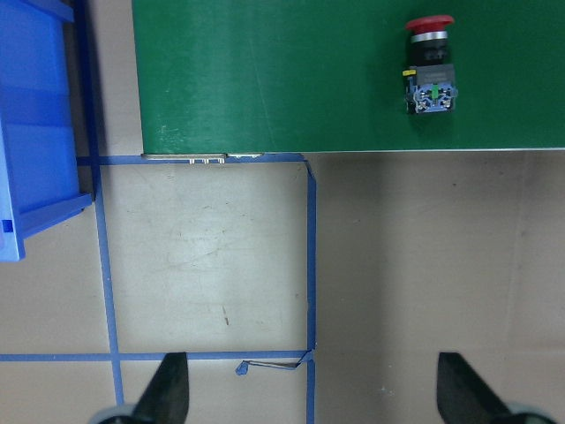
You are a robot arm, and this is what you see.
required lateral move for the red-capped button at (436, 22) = right
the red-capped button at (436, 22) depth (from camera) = 33.9 cm
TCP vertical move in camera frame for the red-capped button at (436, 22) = up
